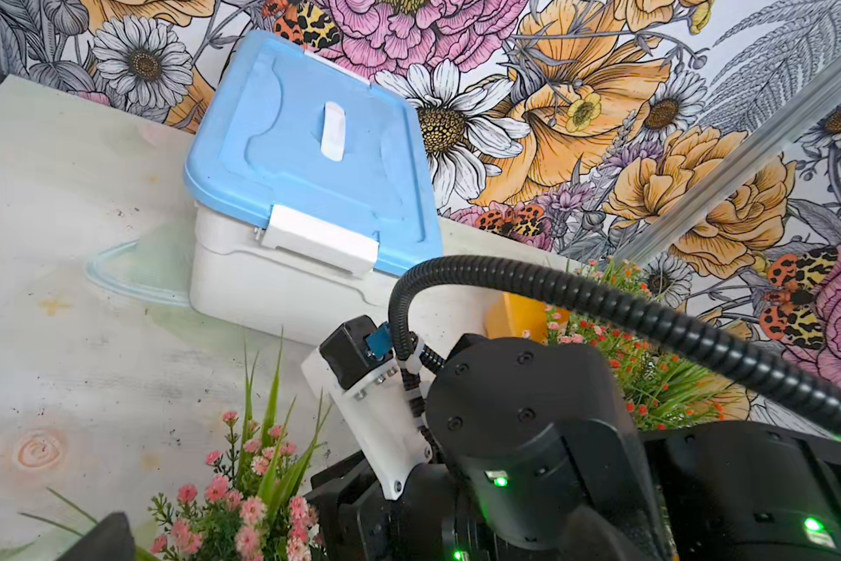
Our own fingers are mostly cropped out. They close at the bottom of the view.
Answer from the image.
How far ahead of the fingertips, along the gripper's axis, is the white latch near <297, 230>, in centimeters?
approx. 26.7 cm

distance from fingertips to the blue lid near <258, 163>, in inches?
approx. 12.8 in

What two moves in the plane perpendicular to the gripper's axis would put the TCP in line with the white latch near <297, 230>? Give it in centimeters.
4.6 cm to the left, then 2.9 cm down

